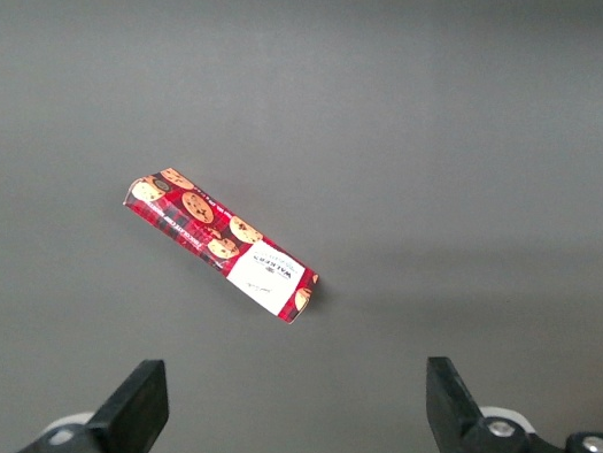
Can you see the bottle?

no

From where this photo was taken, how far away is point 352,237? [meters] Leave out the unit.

0.557

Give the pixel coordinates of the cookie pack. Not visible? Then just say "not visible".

221,246

